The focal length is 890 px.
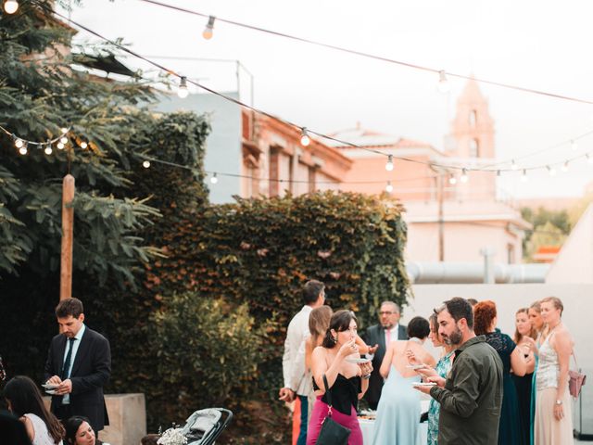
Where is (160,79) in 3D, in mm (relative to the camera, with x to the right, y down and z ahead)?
(-1886, -1989, 12375)

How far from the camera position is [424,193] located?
46594 millimetres

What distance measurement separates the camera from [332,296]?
12047 mm

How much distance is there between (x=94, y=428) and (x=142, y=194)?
18.7 ft

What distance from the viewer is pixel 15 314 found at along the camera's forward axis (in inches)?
501

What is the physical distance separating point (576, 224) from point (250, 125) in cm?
863

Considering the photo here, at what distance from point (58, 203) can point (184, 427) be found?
13.9ft

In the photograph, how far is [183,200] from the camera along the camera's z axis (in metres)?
12.9

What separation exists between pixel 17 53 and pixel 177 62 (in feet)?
30.5

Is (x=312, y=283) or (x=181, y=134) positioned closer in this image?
(x=312, y=283)

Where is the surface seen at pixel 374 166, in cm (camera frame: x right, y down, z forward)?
(386, -277, 4397)

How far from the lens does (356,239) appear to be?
12.0 meters

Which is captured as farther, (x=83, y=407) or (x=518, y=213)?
(x=518, y=213)

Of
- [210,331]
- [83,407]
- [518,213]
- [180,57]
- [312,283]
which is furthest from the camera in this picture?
[518,213]

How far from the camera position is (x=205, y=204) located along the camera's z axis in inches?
514

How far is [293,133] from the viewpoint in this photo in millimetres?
25203

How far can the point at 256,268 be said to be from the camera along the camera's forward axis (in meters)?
12.4

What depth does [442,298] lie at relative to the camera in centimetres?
1365

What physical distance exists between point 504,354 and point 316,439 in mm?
1848

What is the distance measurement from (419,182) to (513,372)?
3817 centimetres

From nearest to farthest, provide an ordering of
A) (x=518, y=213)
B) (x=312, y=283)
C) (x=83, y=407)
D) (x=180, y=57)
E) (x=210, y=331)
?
(x=83, y=407), (x=312, y=283), (x=210, y=331), (x=180, y=57), (x=518, y=213)

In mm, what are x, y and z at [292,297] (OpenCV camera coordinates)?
(-57, 1017, 12148)

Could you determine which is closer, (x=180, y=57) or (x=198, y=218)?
(x=198, y=218)
